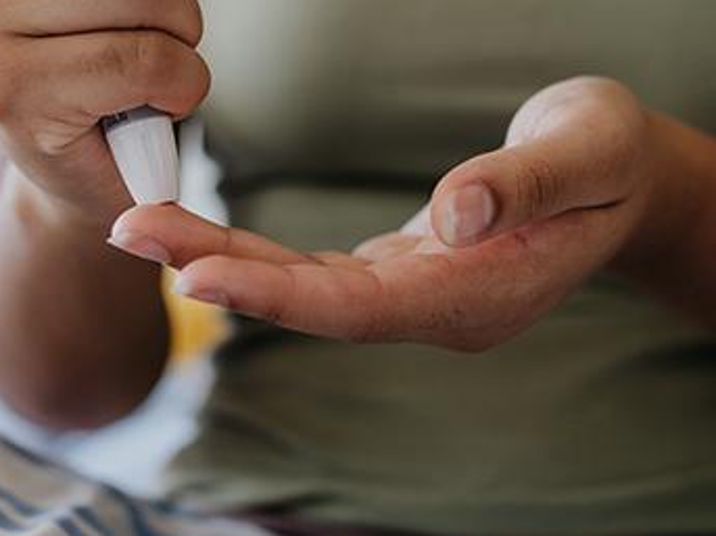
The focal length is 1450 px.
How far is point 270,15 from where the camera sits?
0.74 meters

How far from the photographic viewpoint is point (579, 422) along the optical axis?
0.69 m

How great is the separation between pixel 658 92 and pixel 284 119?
0.19 metres

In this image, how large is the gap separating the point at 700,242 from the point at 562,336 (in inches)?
4.0

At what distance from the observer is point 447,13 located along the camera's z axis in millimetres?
737

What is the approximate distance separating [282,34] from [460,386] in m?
0.20

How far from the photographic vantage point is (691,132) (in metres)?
0.62

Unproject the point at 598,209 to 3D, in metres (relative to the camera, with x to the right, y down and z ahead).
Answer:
(0.09, -0.02, 0.53)

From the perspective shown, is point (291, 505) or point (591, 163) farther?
point (291, 505)

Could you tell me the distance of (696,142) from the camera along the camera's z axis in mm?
613

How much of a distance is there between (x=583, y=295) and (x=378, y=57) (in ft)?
0.51

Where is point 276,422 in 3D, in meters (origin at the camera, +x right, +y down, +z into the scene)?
(-0.04, 0.08, 0.72)

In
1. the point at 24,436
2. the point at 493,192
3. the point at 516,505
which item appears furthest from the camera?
the point at 24,436

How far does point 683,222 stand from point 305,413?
0.69ft

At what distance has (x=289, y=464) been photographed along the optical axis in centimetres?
71

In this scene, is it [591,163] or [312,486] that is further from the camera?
[312,486]

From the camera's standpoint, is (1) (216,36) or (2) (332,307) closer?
(2) (332,307)

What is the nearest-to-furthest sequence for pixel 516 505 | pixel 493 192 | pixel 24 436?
pixel 493 192
pixel 516 505
pixel 24 436

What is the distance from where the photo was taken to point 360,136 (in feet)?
2.40

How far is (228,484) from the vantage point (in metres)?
0.71

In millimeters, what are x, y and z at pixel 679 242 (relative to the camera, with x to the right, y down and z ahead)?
(135, -10, 625)

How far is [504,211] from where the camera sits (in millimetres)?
445
